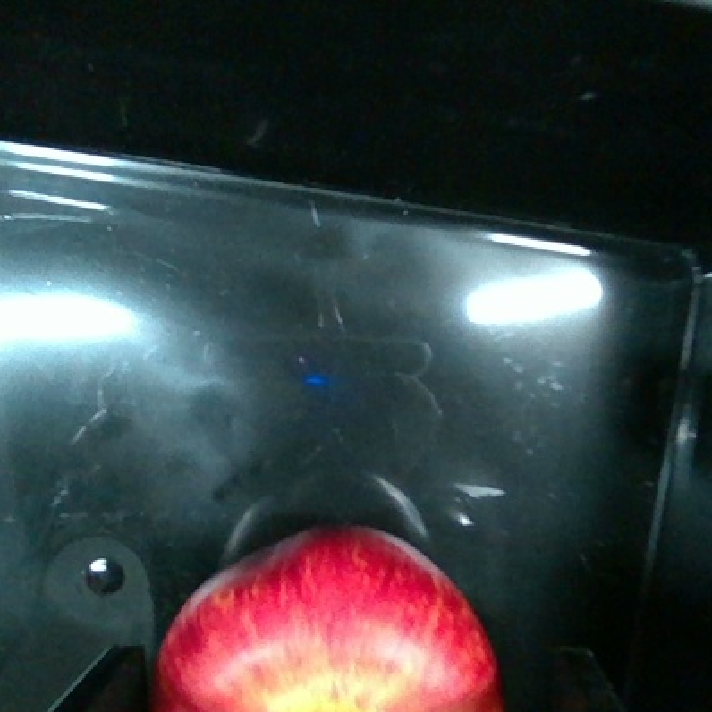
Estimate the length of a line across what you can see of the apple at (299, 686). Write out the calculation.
Actual size ≈ 6.8 cm
Edges: (154, 686), (500, 686)
Size in the image = 500 − 154 = 346 px
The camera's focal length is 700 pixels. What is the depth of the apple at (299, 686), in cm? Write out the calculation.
Distance = focal length × actual size / size in the image = 700 × 6.8 / 346 = 13.8 cm
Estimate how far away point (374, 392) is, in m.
0.186
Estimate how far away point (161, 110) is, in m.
0.145
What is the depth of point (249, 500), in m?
0.186
